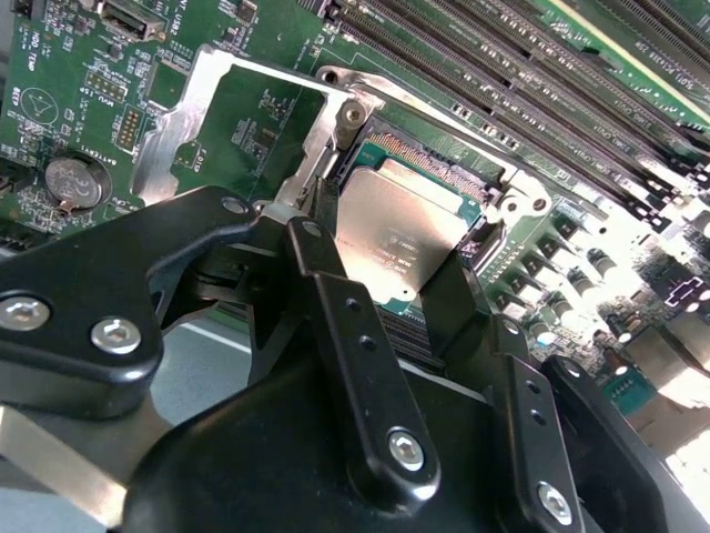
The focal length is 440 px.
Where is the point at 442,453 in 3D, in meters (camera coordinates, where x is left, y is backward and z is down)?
(-0.015, -0.074, 0.032)

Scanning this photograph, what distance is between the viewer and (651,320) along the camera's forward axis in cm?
20.6

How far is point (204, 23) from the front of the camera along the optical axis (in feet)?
0.459

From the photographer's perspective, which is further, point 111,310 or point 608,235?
point 608,235

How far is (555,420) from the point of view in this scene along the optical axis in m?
0.087

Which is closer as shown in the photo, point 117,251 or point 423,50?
point 117,251

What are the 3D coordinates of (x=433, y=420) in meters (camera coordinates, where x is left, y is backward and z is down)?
(-0.015, -0.080, 0.029)

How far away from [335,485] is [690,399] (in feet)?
0.664

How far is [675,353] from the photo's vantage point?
19.2 centimetres

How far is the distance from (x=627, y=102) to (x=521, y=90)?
38 millimetres

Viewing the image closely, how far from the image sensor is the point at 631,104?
0.497ft

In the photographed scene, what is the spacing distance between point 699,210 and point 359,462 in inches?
6.35

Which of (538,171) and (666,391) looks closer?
(538,171)

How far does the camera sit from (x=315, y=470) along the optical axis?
61 millimetres

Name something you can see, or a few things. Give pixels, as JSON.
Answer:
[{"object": "cpu cover", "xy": [212, 106]}]

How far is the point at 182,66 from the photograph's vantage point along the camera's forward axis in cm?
14.6

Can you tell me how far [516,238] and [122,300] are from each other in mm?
155

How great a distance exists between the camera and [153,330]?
0.067m
